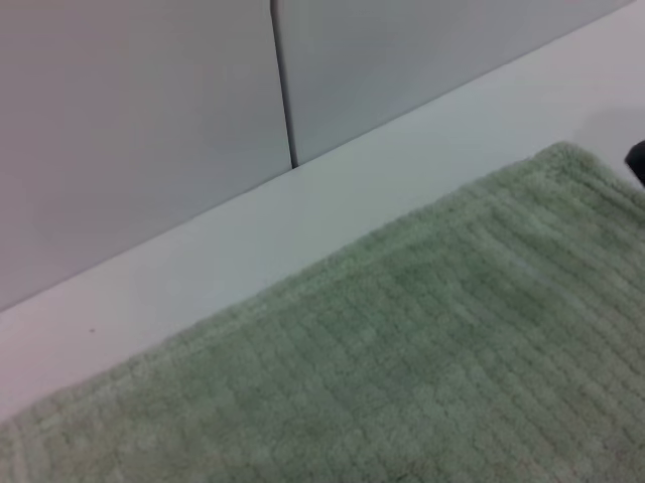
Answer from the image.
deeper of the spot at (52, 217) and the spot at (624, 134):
the spot at (624, 134)
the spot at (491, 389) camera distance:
26cm
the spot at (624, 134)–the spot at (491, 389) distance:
20cm
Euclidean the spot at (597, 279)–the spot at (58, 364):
26cm
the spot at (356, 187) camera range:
36cm
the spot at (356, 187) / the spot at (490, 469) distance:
17cm
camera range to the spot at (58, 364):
29cm
